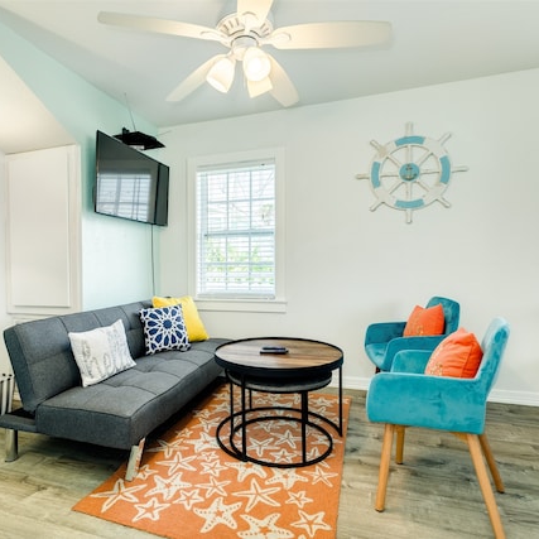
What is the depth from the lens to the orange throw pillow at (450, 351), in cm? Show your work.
Edges: (428, 359), (482, 359)
Actual size across the line of sight ≈ 24.6 cm
Size in pixels = 482 − 428 = 54 px
Focal length ≈ 350 px
Distance = focal length × actual size / size in pixels = 350 × 24.6 / 54 = 159.4 cm
